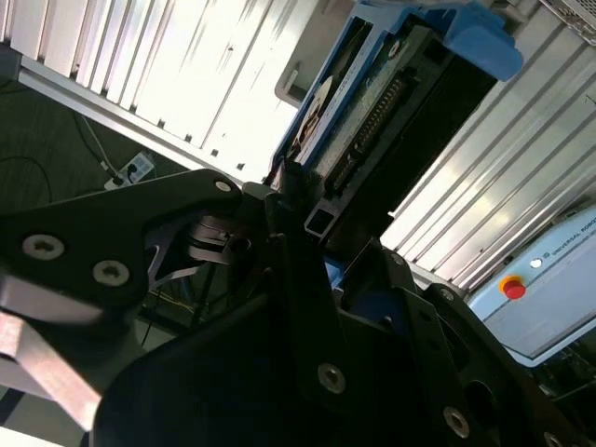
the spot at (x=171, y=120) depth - 494 mm
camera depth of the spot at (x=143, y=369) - 62 mm
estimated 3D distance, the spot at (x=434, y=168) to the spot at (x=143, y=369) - 517 mm
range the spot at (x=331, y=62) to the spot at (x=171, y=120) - 352 mm
